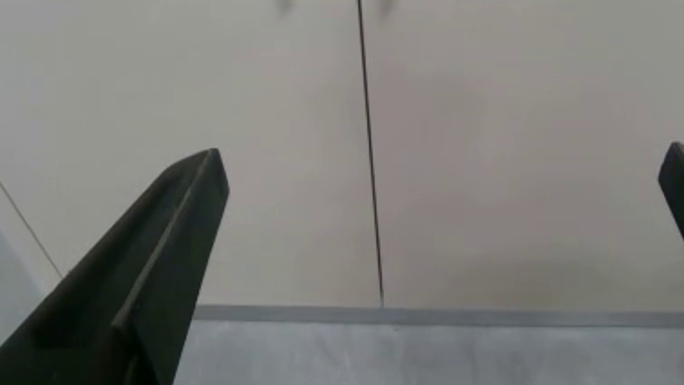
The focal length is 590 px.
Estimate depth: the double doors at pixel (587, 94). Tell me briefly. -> About 51.1 cm from the camera.
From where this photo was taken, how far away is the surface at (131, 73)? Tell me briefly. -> Depth: 55.5 cm.
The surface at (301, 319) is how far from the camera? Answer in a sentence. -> It's roughly 88.4 cm from the lens.
